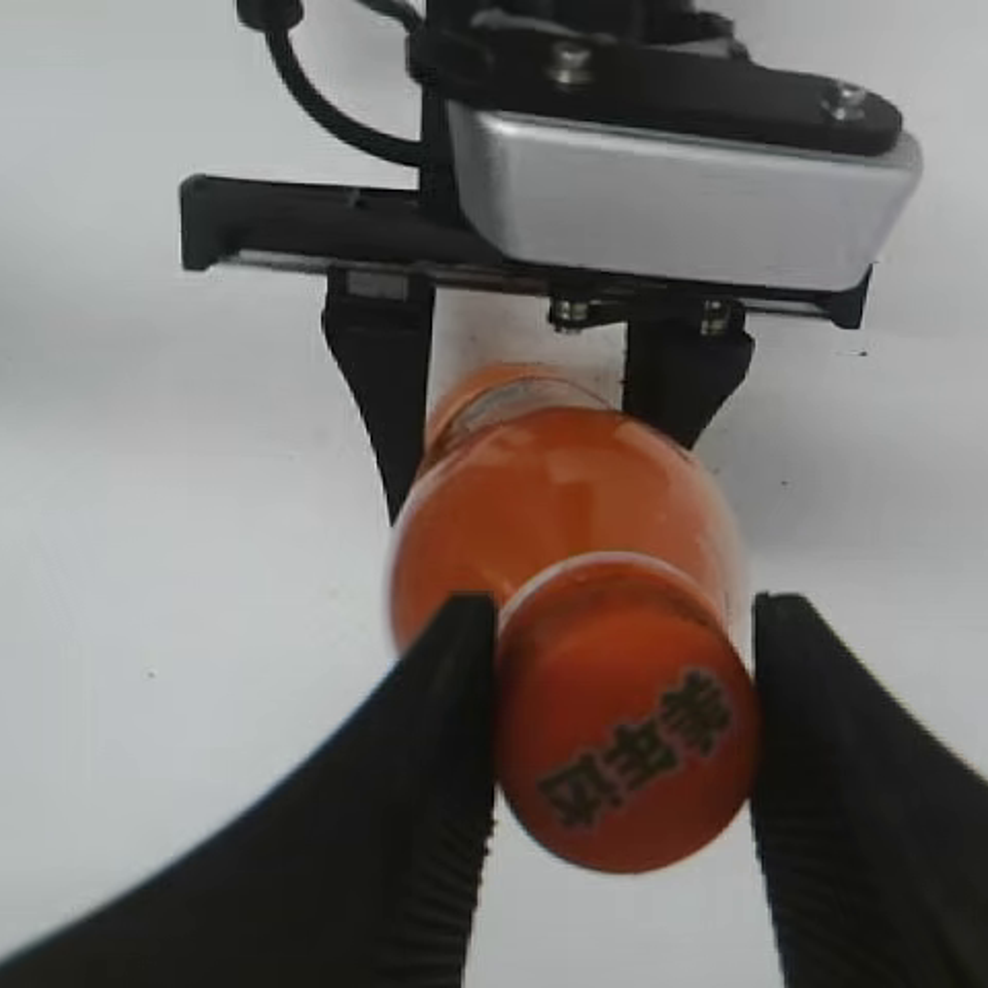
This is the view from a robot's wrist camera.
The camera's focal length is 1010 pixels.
Q: Report fingertip-to-orange cap at column 628, row 748 range.
A: around 19 mm
